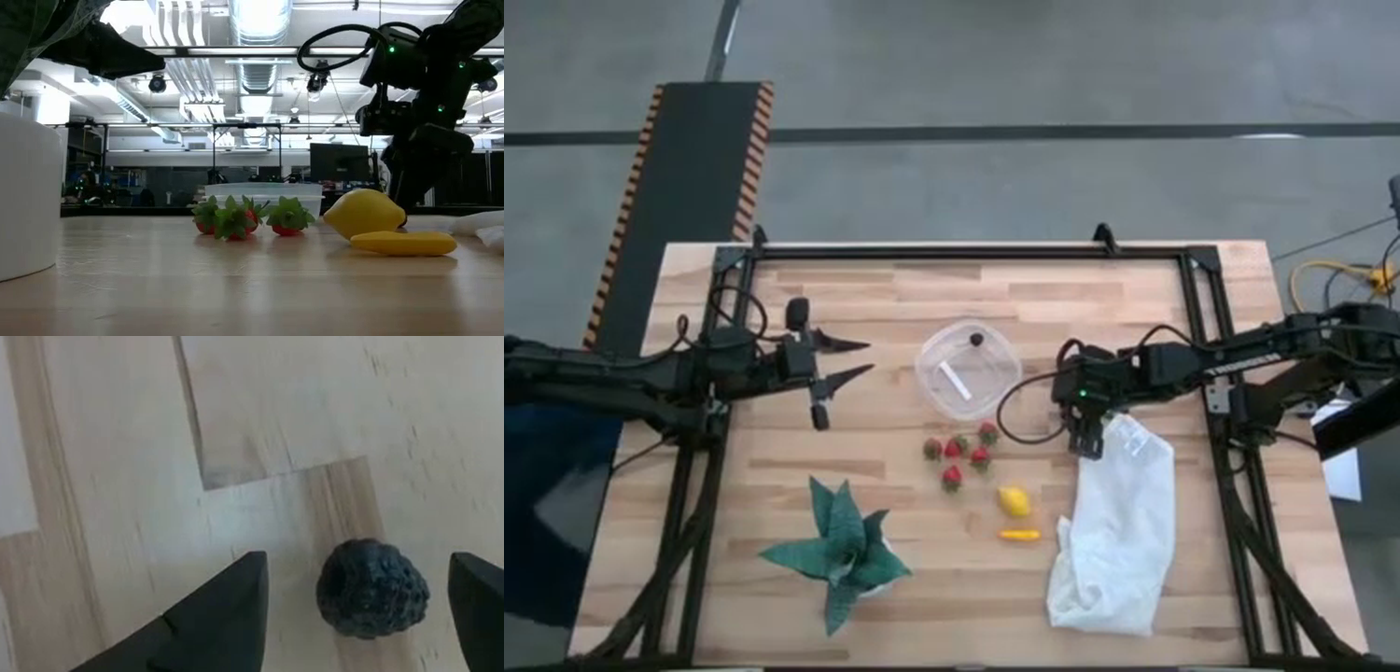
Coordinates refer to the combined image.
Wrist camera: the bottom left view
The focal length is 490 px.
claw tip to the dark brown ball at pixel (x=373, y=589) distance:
4 mm
